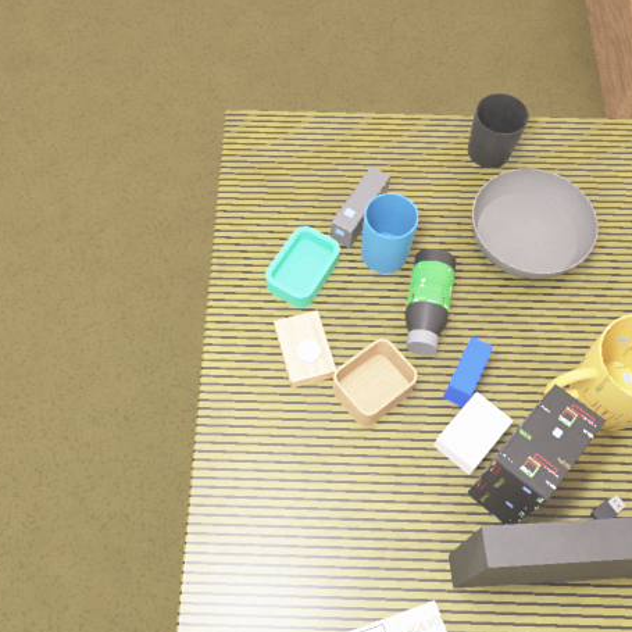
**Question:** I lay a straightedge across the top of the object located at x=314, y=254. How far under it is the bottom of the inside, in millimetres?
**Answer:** 16 mm

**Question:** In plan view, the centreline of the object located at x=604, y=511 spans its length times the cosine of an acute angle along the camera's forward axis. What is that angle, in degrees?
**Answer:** 54 degrees

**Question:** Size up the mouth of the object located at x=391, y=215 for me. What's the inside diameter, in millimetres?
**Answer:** 50 mm

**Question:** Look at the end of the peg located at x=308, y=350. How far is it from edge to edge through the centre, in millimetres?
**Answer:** 23 mm

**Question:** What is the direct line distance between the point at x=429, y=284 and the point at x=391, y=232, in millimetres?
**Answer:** 96 mm

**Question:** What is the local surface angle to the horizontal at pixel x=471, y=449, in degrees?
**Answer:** 0 degrees

